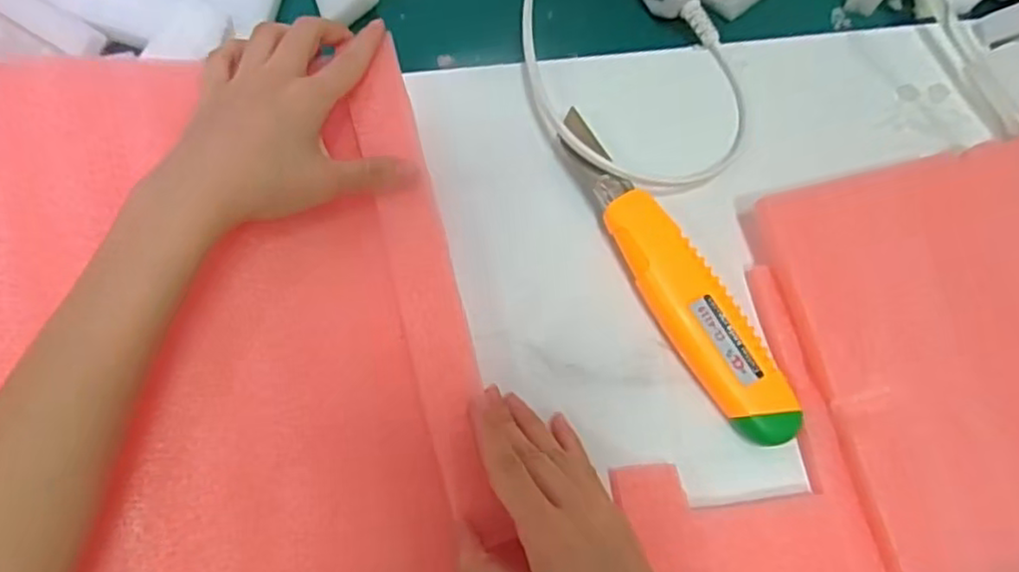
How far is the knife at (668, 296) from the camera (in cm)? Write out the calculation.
Edge pixels: (565, 146), (775, 445)
Physical size across the line of sight: about 18.4 cm
Size in the image = sqrt((775 - 565)^2 + (445 - 146)^2) = 365 px
Focal length: about 670 px
Depth = focal length * physical size / size in the image = 670 * 18.4 / 365 = 33.8 cm
